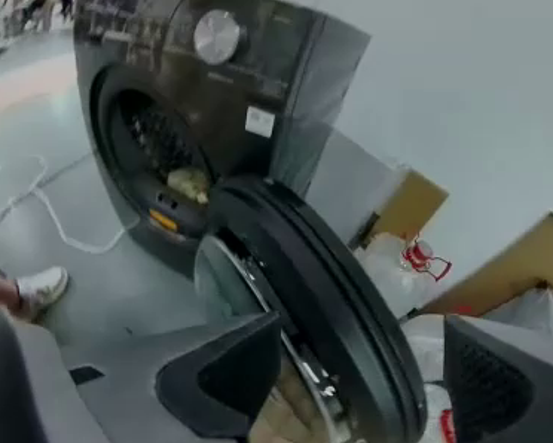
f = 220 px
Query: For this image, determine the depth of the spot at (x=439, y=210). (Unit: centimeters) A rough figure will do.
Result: 78 cm
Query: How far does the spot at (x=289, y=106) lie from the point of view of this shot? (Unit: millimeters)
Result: 283 mm
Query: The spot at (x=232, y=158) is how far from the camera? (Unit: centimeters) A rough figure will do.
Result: 37 cm
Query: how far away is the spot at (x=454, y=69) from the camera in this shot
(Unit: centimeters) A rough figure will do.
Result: 51 cm
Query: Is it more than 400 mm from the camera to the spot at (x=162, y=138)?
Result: Yes
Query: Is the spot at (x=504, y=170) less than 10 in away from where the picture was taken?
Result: No
